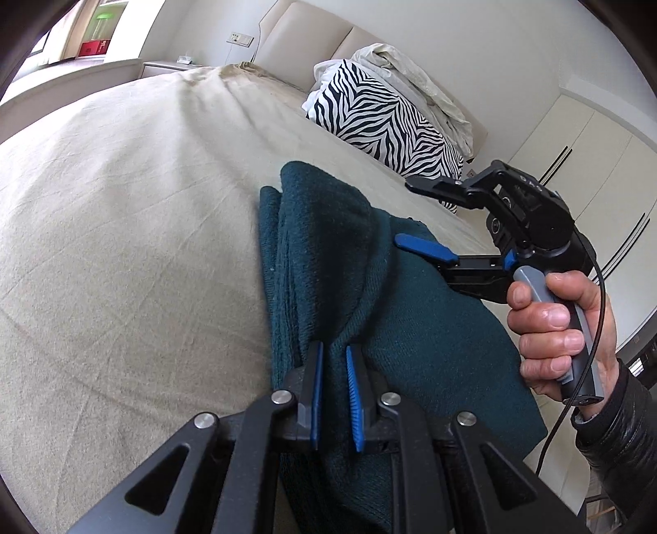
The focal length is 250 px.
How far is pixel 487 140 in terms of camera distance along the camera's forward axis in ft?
5.044

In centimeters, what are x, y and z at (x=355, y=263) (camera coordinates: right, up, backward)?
(1.6, 1.3, -14.7)

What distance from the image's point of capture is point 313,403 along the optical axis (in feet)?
0.254

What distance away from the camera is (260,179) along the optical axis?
0.638 ft

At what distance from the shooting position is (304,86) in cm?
114.4

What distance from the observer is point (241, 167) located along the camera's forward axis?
19.0 cm

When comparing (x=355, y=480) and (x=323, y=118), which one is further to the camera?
(x=323, y=118)

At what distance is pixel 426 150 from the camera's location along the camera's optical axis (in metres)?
0.647

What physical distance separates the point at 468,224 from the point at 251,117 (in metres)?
0.727

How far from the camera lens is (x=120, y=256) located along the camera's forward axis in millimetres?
85

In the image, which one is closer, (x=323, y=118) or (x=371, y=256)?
(x=371, y=256)

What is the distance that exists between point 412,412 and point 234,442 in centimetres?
5.6

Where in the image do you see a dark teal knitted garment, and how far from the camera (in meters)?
(369, 287), 0.141 meters

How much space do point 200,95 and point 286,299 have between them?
16.10 inches

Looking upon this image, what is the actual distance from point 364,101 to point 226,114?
1.463ft

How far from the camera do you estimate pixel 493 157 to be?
1643mm

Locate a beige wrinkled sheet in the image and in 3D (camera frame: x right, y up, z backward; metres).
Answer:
(122, 246), at (-0.097, 0.018, -0.088)

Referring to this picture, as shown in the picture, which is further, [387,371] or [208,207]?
[208,207]

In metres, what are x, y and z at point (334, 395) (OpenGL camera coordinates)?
(0.002, -0.047, -0.100)
